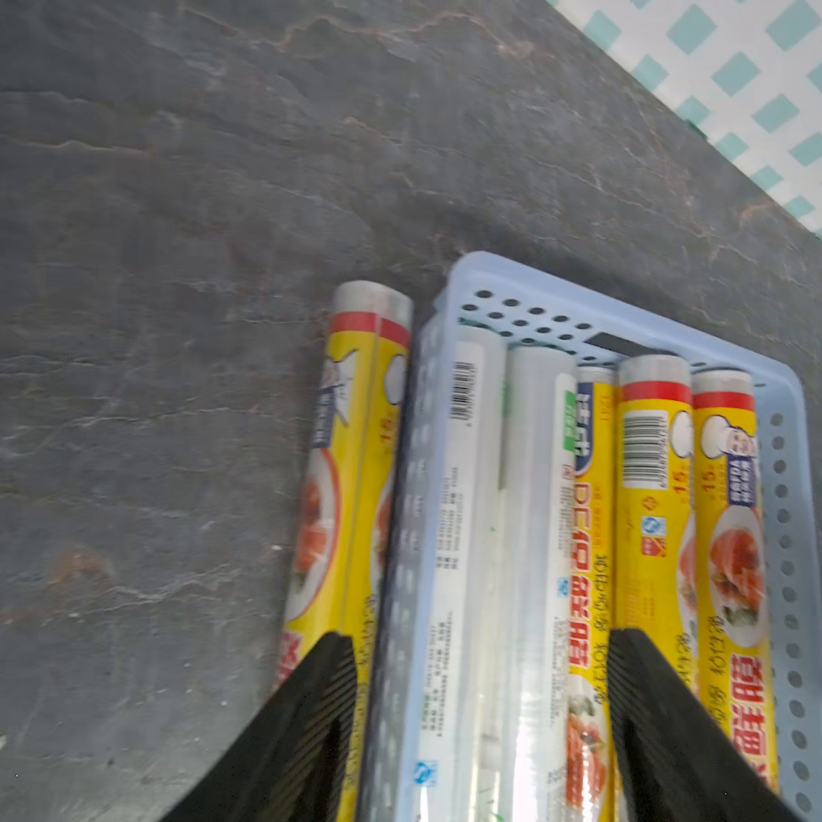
Prompt: Quick check: fingertips to the basket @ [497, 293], along the approach axis, how far (cm)? Return JSON.
Response: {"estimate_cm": 15.0}

Prompt: Does the end effector need a leftward or rightward shift to align with the basket? Return JSON.
Response: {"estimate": "right"}

